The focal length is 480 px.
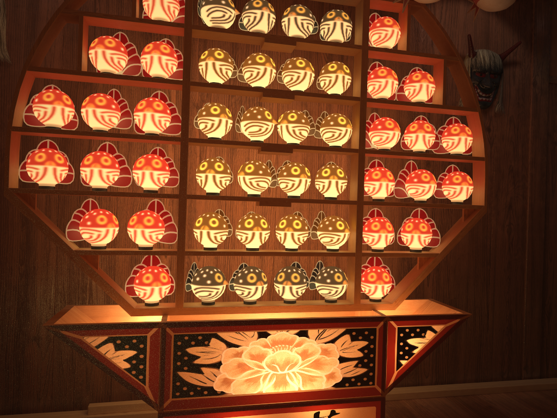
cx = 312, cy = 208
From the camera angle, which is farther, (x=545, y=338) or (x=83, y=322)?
(x=545, y=338)

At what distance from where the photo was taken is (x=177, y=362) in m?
1.74

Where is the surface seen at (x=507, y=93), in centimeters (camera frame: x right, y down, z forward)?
(120, -70, 294)

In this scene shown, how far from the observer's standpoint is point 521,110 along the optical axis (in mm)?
2968

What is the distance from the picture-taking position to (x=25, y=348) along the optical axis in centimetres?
229

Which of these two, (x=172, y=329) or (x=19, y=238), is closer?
(x=172, y=329)

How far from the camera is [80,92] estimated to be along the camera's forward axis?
2.35m

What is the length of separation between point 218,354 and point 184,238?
0.46m

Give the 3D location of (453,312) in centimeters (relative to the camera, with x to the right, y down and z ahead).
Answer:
(62, 45, 211)

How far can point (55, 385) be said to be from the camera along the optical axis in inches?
91.6

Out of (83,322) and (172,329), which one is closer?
(172,329)

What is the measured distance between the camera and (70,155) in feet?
7.67

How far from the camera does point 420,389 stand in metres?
2.73

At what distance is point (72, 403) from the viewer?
2345mm

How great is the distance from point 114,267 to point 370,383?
1.36m

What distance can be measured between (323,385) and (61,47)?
1983 mm

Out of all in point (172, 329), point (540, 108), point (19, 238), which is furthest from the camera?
point (540, 108)

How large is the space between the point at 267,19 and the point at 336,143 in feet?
1.88

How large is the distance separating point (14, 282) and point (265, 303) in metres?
1.25

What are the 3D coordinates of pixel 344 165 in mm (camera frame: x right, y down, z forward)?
(178, -244, 2684)

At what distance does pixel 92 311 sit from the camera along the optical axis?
6.48ft

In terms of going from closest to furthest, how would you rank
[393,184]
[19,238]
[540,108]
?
[393,184], [19,238], [540,108]

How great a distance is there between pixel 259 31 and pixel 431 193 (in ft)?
3.30
